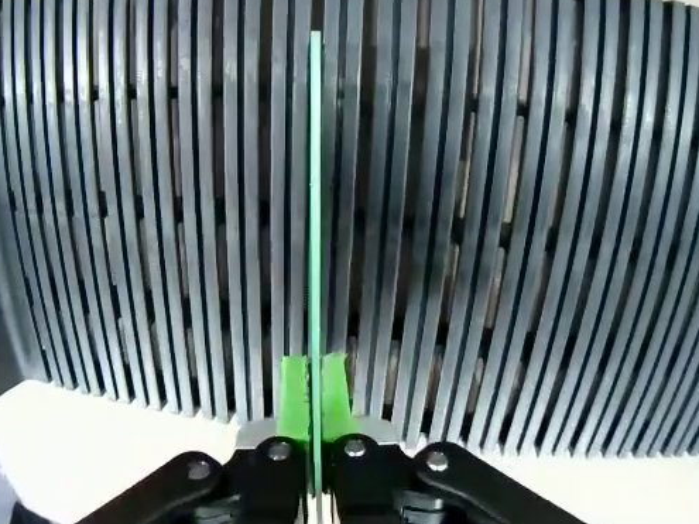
Q: For this image, determine the depth of point <479, 192>. [cm]
A: 16
Q: Give me the depth of point <304, 341>. [cm]
A: 19
Q: Where along the depth axis is point <247, 308>, counting from the camera (cm)?
A: 18
Q: distance from camera to point <576, 158> (cm)?
A: 15
